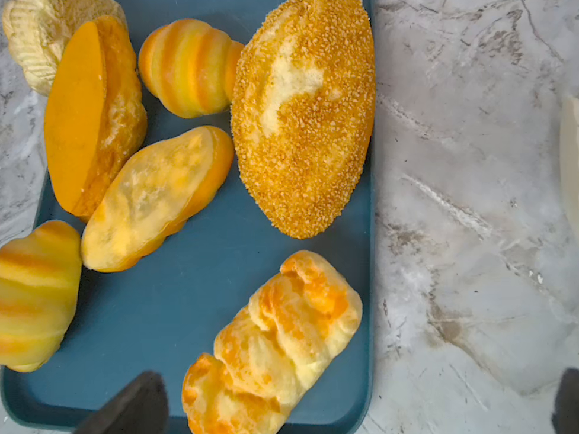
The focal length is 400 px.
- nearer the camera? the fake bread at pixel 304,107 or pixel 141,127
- The fake bread at pixel 304,107
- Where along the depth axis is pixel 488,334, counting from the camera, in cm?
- Approx. 23.6 centimetres
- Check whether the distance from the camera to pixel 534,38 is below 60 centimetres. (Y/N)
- Y
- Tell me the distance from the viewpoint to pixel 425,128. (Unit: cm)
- Approx. 27.0 centimetres
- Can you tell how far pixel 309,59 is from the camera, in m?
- Approx. 0.235 metres
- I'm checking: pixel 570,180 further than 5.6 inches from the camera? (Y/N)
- Y
